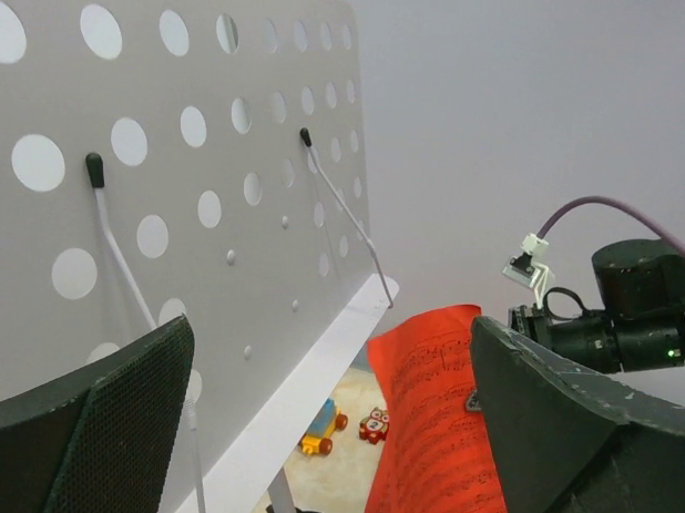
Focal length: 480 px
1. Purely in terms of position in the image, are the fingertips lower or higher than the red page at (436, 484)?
higher
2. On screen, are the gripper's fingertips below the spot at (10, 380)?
no
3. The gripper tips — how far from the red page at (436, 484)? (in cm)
39.7
